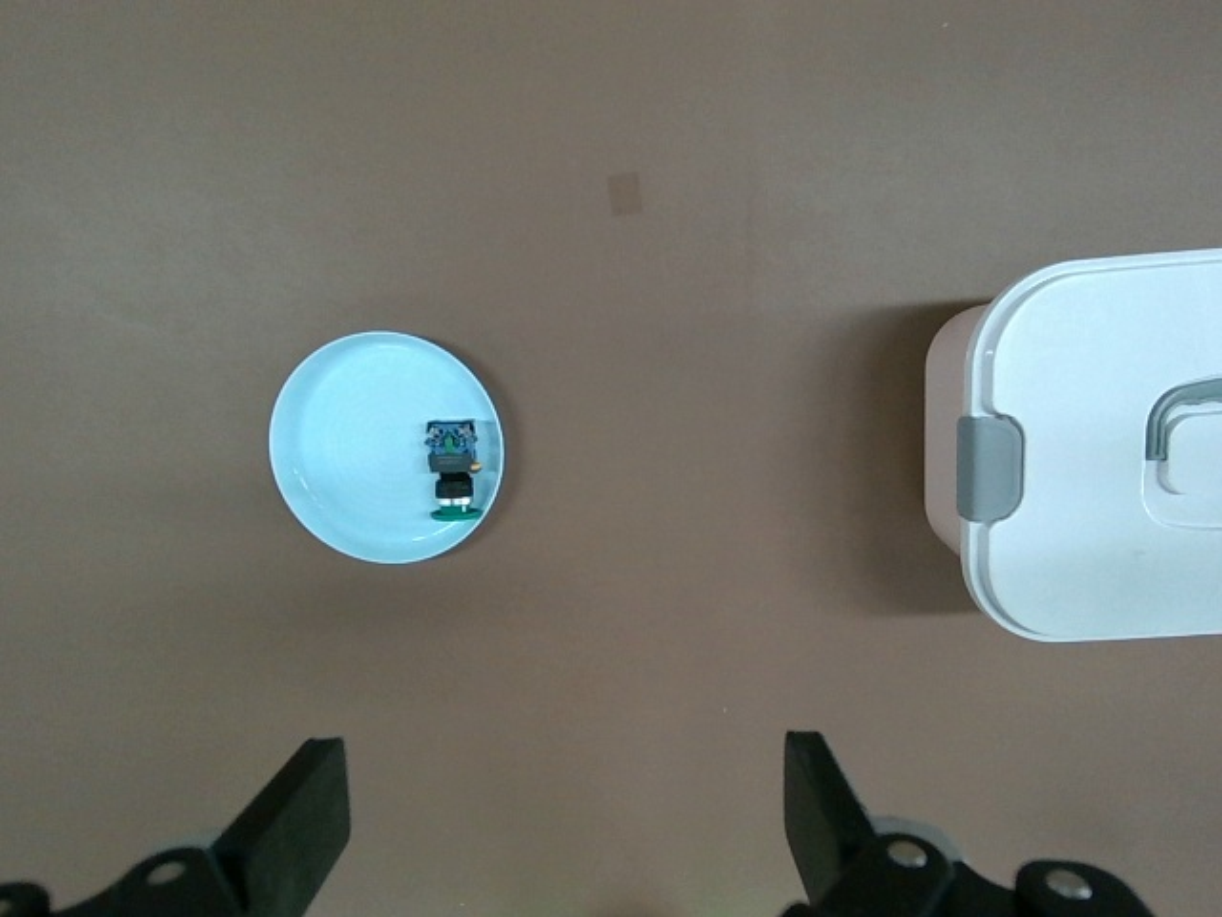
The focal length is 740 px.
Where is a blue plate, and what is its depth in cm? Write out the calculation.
Position in the image: (354, 409)
Edge pixels: (270, 447), (503, 447)
Size in pixels = 503 - 270 = 233 px
Actual size ~ 18.5 cm
Depth = focal length * actual size / size in pixels = 740 * 18.5 / 233 = 58.8 cm
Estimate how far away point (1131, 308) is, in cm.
42.9
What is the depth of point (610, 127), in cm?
55.3
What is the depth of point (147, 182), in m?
0.561
